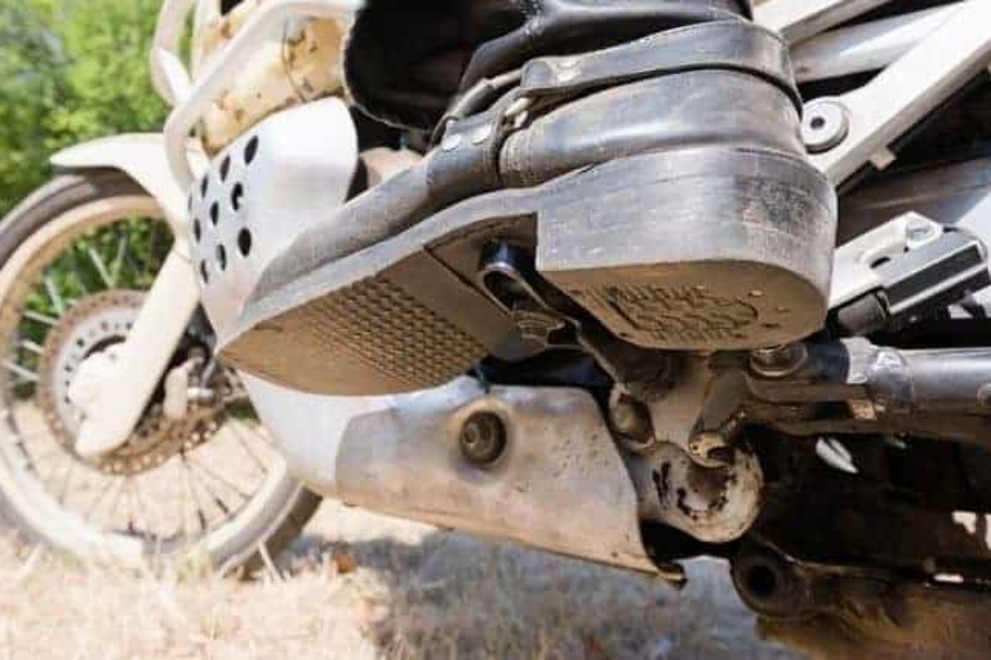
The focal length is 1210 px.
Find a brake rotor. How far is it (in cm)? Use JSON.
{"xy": [153, 423], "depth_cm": 174.0}
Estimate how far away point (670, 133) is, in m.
0.820
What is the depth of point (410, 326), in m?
0.998
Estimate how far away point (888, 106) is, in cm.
92.4
